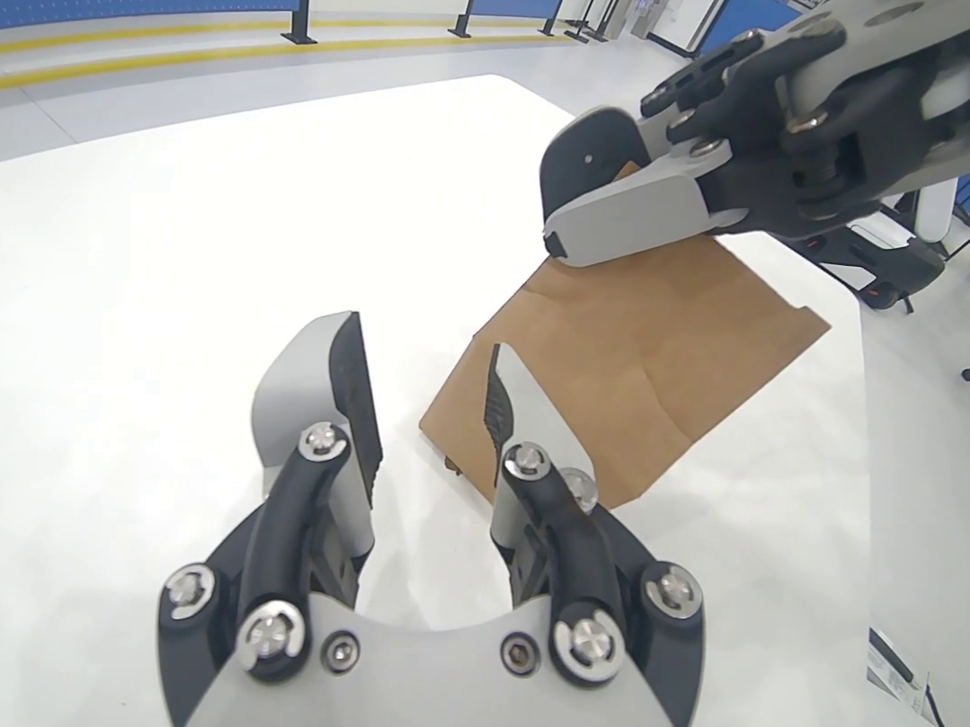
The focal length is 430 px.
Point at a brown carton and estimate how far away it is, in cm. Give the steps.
Pixel: (635, 363)
Opposite edges: (532, 273), (687, 449)
Apparent size = sqrt((687 - 532)^2 + (449 - 273)^2) = 235 px
Actual size ≈ 8.7 cm
Distance = focal length * actual size / apparent size = 430 * 8.7 / 235 = 15.9 cm
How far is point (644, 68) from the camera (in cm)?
413.2
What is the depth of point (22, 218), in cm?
25.0
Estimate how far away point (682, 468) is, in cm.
26.3
